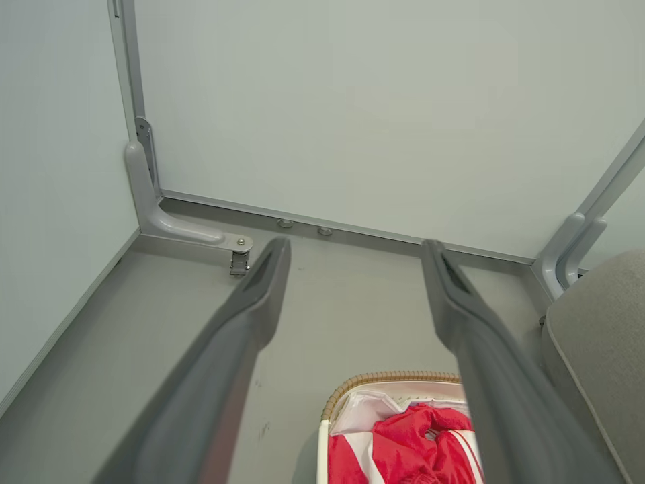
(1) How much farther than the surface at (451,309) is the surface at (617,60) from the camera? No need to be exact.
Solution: 46 centimeters, approximately.
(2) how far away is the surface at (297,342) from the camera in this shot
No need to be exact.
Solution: It's roughly 64 centimeters from the lens.
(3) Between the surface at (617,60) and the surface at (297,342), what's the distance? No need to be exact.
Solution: My estimate is 80 centimeters.
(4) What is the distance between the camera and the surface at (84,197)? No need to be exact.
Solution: About 51 centimeters.
